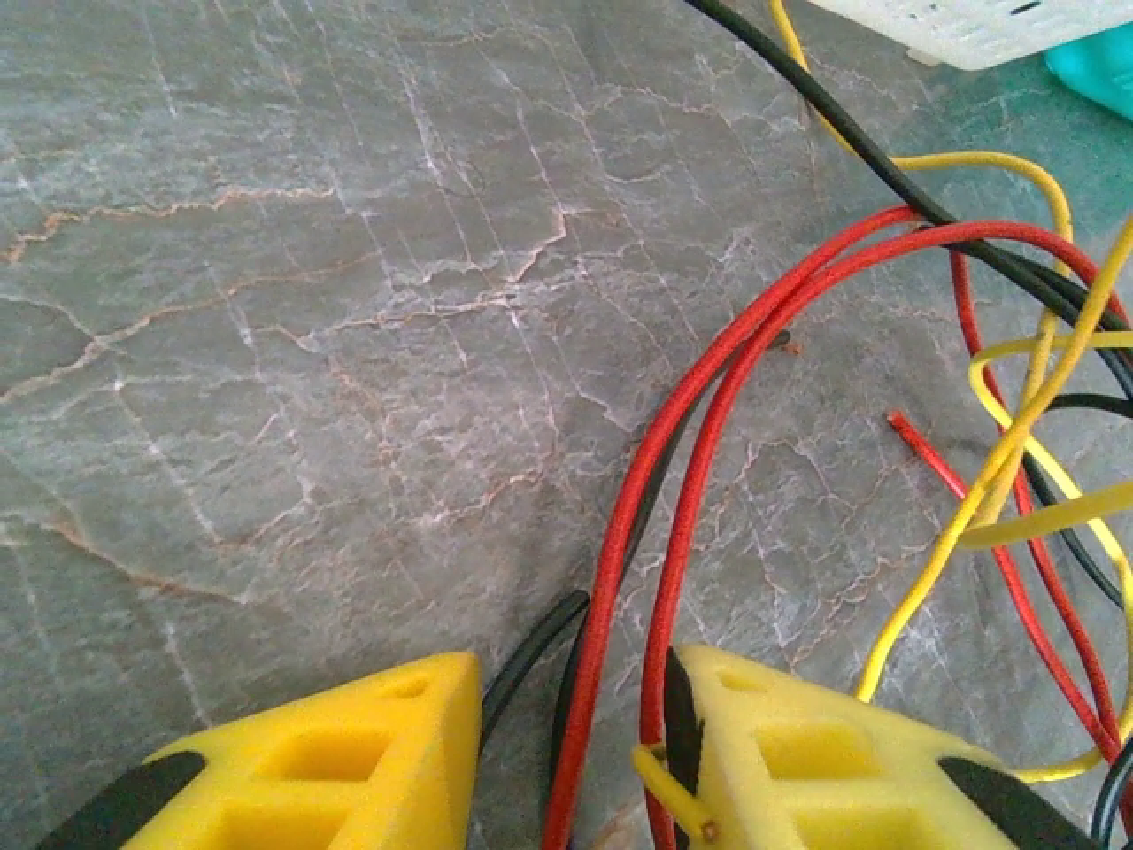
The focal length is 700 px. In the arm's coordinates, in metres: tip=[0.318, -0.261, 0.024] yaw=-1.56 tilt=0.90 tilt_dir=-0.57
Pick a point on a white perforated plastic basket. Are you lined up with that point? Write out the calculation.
White perforated plastic basket: at (965, 34)
Going straight down, the gripper lands at: (524, 679)
Offset right in the picture ≈ 0.127 m
Offset up in the picture ≈ 0.164 m
Picture right, in the arm's axes = (cos(yaw), sin(yaw)) = (cos(-1.56), sin(-1.56)) = (0.011, -1.000)
Picture up, in the arm's axes = (-sin(yaw), cos(yaw)) = (1.000, 0.011)
Move = offset right × picture right + offset up × picture up = 0.127 × (0.011, -1.000) + 0.164 × (1.000, 0.011) = (0.165, -0.125) m
New position = tip + move = (0.318, -0.261) + (0.165, -0.125) = (0.483, -0.386) m
Length of the move = √(0.165² + (-0.125)²) = 0.207 m
Lined up (within 0.02 m)? 0.207 ≥ 0.02, so no
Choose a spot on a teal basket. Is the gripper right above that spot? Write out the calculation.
Teal basket: at (1094, 66)
Going straight down, the gripper lands at: (524, 679)
Offset right in the picture ≈ 0.234 m
Offset up in the picture ≈ 0.206 m
Picture right, in the arm's axes = (cos(yaw), sin(yaw)) = (cos(-1.56), sin(-1.56)) = (0.011, -1.000)
Picture up, in the arm's axes = (-sin(yaw), cos(yaw)) = (1.000, 0.011)
Move = offset right × picture right + offset up × picture up = 0.234 × (0.011, -1.000) + 0.206 × (1.000, 0.011) = (0.209, -0.232) m
New position = tip + move = (0.318, -0.261) + (0.209, -0.232) = (0.527, -0.493) m
Length of the move = √(0.209² + (-0.232)²) = 0.312 m
Lined up (within 0.02 m)? 0.312 ≥ 0.02, so no
